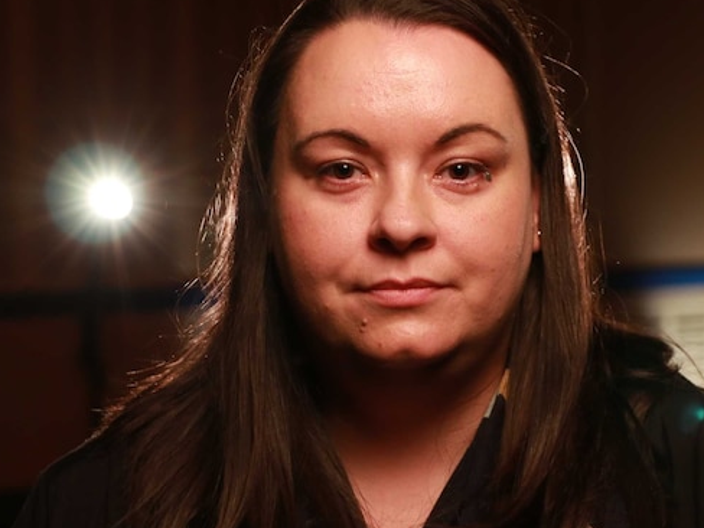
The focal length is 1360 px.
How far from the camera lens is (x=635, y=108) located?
6.29m

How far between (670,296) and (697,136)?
0.79 m

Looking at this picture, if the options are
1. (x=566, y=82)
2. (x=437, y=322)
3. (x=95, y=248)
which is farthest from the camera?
(x=566, y=82)

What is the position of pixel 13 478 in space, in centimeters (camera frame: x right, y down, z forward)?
(-122, 78, 501)

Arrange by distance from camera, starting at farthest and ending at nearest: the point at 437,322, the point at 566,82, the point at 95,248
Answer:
the point at 566,82, the point at 95,248, the point at 437,322

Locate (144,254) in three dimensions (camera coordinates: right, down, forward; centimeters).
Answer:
(-78, -4, 519)

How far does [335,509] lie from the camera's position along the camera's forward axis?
1410 millimetres

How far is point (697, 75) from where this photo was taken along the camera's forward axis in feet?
21.3

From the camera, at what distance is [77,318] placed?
507cm

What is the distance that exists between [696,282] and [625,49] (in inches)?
46.1

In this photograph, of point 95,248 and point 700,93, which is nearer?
point 95,248

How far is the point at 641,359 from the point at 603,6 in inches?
194

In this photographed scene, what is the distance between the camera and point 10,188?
4.93 metres

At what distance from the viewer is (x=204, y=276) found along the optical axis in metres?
1.70

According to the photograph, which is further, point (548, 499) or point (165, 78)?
point (165, 78)

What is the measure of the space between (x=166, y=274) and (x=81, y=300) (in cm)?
35

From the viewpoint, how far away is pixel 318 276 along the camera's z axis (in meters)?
1.33

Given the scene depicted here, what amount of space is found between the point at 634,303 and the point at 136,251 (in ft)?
7.85

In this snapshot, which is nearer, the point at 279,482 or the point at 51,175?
the point at 279,482

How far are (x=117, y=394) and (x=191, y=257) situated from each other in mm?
598

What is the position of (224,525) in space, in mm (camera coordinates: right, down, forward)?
(-131, 269, 1413)

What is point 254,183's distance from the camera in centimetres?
149

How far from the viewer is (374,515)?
145cm
